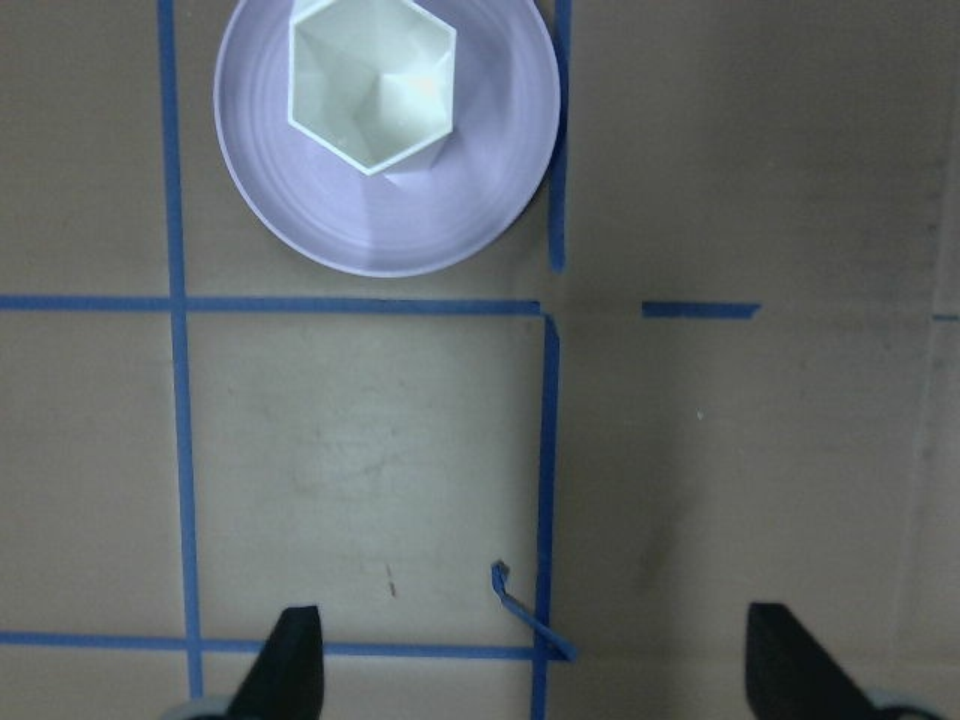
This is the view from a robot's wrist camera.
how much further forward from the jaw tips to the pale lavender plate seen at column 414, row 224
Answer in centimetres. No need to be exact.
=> 27 centimetres.
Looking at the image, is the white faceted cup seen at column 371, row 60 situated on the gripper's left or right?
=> Left.
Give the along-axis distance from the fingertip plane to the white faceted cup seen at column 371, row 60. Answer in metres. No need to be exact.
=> 0.27 metres.
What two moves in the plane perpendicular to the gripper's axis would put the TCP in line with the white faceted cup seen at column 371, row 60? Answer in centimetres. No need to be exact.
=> Left: 8 centimetres; up: 20 centimetres.
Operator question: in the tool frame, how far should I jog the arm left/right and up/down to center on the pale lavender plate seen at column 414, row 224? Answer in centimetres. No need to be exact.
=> Left: 6 centimetres; up: 11 centimetres.
